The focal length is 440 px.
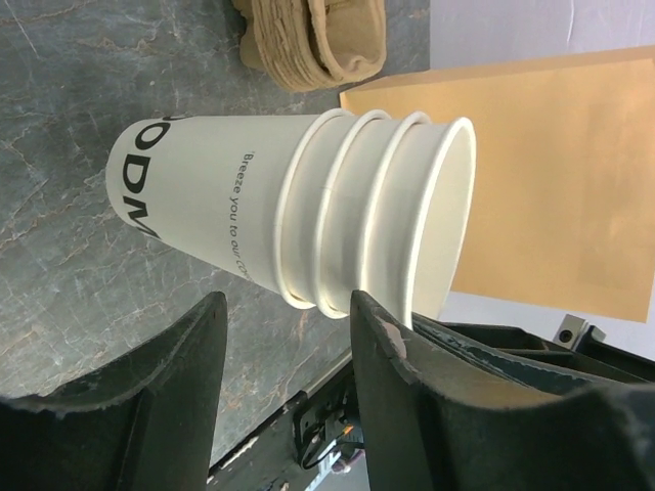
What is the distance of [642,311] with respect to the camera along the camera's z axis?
1.246 feet

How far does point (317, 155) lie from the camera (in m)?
0.154

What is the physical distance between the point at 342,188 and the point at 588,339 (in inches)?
5.37

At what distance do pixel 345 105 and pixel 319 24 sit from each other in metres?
0.186

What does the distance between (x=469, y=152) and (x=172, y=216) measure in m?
0.129

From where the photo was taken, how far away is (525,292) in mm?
429

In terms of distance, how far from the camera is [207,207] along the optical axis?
17.7cm

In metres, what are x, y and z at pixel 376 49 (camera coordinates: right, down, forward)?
(0.036, -0.149, 0.340)

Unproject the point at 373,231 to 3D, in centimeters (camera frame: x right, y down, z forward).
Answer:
(1.4, -0.4, 14.3)

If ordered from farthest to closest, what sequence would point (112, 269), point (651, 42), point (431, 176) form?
point (651, 42), point (112, 269), point (431, 176)

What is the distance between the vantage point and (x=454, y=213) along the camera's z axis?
0.206 meters

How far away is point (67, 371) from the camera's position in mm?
246

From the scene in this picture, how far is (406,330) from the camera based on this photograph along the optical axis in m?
0.108

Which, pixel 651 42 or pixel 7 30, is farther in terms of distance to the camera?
pixel 651 42

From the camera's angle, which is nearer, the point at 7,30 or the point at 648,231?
the point at 7,30

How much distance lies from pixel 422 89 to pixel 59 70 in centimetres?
29.3

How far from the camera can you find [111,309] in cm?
26.5
